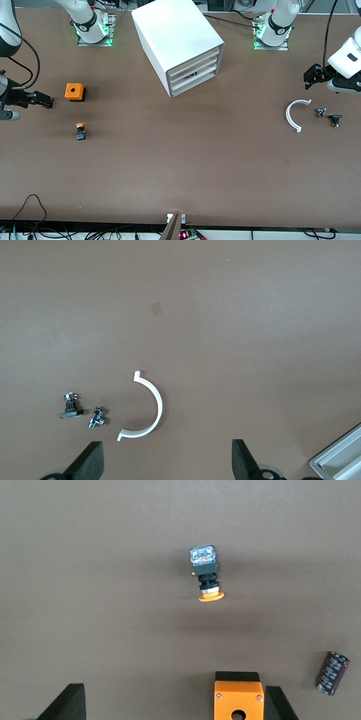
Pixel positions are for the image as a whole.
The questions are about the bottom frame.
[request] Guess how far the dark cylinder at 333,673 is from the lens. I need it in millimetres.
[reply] 465
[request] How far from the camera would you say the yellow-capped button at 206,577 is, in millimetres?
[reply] 447
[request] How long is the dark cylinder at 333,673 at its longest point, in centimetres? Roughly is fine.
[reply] 7
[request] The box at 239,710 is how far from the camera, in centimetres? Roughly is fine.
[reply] 46
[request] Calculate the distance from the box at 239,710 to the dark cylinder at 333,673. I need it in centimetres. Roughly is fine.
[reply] 15
